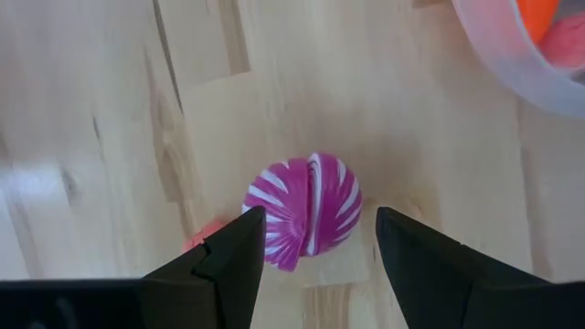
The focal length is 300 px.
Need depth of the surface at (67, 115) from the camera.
It's roughly 17.7 centimetres from the lens.
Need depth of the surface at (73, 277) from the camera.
It's roughly 19.3 centimetres from the lens.
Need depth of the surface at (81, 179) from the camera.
It's roughly 18.2 centimetres from the lens.
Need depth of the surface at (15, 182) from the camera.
It's roughly 18.7 centimetres from the lens.
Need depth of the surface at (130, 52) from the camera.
It's roughly 16.7 centimetres from the lens.
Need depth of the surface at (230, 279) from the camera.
It's roughly 6.7 centimetres from the lens.
